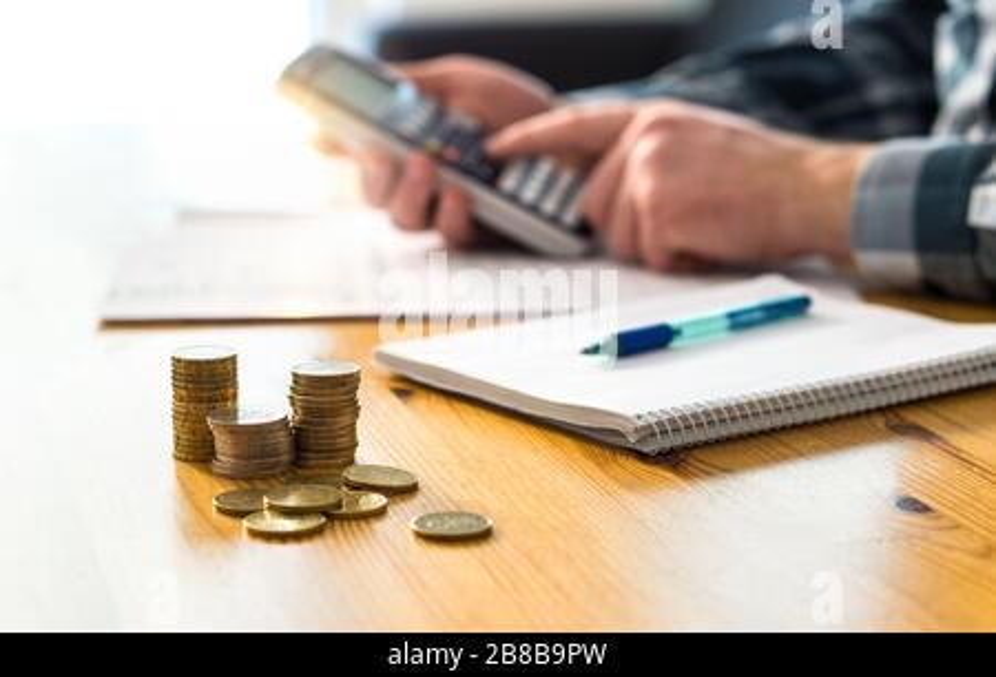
- does the camera sit more than 40 centimeters from the coin pile at pixel column 341, row 505
A) Yes B) No
- A)
- depth of the calculator at pixel column 445, row 140
A) 115.5 centimeters B) 168.7 centimeters
- A)
- Depth estimate for the euro coin at pixel column 284, row 525, please.
A) 69.4 centimeters B) 36.1 centimeters C) 257.0 centimeters D) 133.6 centimeters
- A)
- From the camera, how far is the blue pen at pixel column 700, row 328?
A) 27.0 centimeters B) 86.6 centimeters C) 48.3 centimeters D) 15.0 centimeters
- B)
